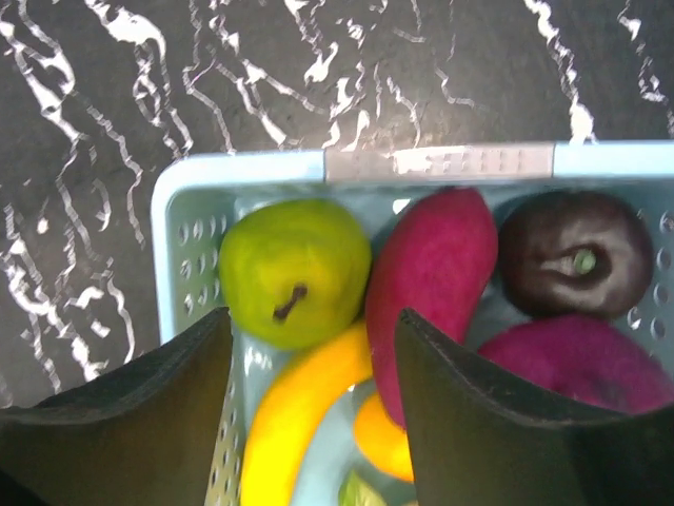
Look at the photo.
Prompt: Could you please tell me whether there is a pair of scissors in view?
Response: No, there are no scissors in view.

Prompt: How far is the dark purple round fruit located at (x=571, y=253) located from the green pear located at (x=294, y=269)? Report lengths in meters. Digits only.
Response: 0.112

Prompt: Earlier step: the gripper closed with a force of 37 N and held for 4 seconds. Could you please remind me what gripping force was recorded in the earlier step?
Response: 37 N

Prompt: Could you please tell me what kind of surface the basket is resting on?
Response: It is resting on a dark surface with a white marble-like veined pattern.

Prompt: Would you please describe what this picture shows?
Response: Two dark gripper fingers reach over a pale blue perforated basket holding colorful fruit- and vegetable-like items, including a yellow-green one, a curved yellow one and some reddish-purple ones.

Prompt: Check if the dark purple round fruit located at (x=571, y=253) is closer to camera than the yellow banana located at (x=292, y=422).
Response: Yes.

